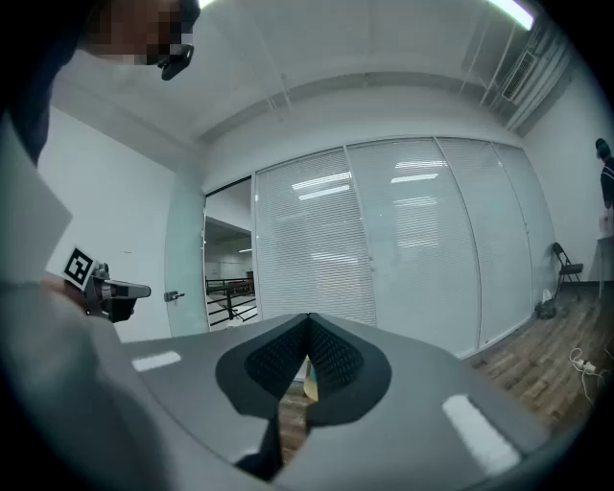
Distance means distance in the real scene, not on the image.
Prompt: distance from the spot at pixel 324,245 to the spot at pixel 308,220?
Response: 0.30 m.

Prompt: The spot at pixel 228,134 — depth?
Response: 1.87 m.

Prompt: Estimate how far from the lens the spot at pixel 385,329 is.
Response: 1.09 m.

Prompt: What distance is the spot at pixel 346,275 from the camera at?
Response: 1.24 m.

Prompt: how far away is the spot at pixel 308,220 from the camera in this shot
Response: 1.39 m.

